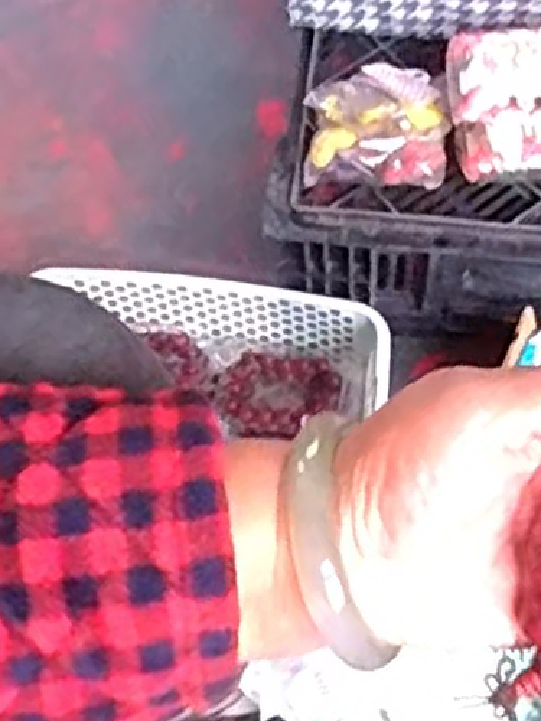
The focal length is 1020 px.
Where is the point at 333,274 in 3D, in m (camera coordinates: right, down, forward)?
(0.048, -0.065, 0.763)

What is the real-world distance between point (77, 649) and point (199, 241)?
71.4 cm

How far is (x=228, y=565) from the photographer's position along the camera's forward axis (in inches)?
11.02

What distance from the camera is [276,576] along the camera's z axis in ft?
0.957

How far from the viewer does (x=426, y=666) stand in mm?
666

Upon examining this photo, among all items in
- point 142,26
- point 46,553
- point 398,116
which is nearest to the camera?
point 46,553

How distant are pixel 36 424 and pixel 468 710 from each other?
1.588 ft

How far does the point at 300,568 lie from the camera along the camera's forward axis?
29.2cm

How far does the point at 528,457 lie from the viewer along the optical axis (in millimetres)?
282

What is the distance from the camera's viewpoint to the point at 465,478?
0.897ft

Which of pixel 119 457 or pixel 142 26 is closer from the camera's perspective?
pixel 119 457

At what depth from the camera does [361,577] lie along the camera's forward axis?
0.947 ft

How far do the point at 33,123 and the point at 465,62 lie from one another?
1.560ft

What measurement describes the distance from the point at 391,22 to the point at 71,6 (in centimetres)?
46.1

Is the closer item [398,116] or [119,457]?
[119,457]

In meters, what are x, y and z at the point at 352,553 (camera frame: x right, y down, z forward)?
(0.023, 0.053, 0.286)

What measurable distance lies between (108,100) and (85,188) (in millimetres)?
96

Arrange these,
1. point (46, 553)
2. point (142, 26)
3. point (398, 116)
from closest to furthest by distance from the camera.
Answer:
point (46, 553)
point (398, 116)
point (142, 26)

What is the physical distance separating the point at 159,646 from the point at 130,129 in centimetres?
76.2

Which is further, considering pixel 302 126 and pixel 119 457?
pixel 302 126

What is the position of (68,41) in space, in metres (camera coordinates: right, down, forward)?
(-0.203, -0.325, 1.046)

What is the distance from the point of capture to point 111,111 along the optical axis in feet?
3.249

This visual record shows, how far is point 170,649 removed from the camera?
0.283 m
